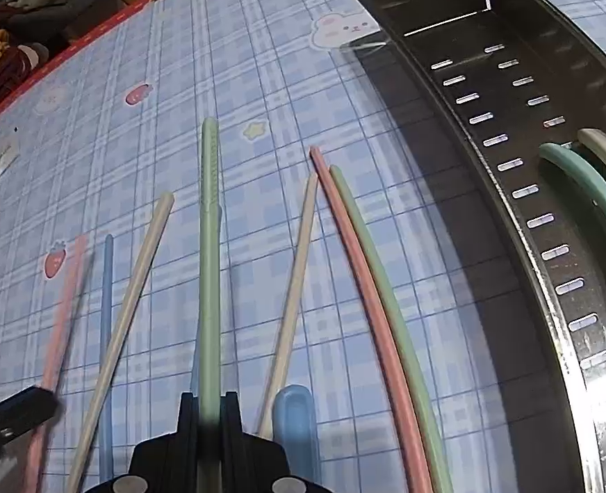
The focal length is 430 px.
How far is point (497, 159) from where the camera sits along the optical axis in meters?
0.192

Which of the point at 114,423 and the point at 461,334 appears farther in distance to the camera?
the point at 114,423

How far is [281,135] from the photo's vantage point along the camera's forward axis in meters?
0.249

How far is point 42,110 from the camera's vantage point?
417 mm

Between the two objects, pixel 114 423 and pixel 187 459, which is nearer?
pixel 187 459

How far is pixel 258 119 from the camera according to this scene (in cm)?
26.3

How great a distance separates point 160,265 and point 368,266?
122 mm

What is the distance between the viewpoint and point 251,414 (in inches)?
7.06

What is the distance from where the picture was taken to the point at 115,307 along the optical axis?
236 mm

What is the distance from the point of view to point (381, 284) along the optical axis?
18.2cm

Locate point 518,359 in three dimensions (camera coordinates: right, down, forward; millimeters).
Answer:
(89, 41, 152)

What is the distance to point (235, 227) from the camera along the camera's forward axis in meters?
0.230

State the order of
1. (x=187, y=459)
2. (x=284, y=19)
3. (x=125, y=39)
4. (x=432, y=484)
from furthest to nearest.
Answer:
(x=125, y=39) → (x=284, y=19) → (x=432, y=484) → (x=187, y=459)

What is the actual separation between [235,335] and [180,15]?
1.131 feet

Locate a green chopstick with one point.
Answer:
[208, 263]

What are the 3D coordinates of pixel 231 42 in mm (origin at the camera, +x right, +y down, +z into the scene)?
(-50, -168, 319)

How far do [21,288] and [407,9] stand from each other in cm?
34.5

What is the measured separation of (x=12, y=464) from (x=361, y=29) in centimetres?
38.2

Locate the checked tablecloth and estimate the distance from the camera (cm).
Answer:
(278, 60), 28.4 cm
